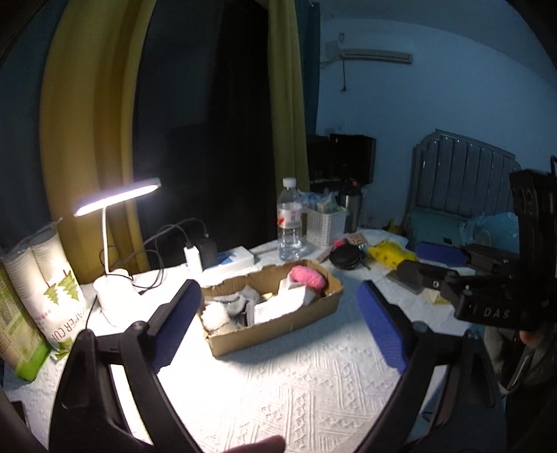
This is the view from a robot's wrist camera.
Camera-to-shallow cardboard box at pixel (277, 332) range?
332 millimetres.
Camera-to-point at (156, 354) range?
64 millimetres.
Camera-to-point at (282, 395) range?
234 millimetres.
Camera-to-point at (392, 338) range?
71 millimetres.
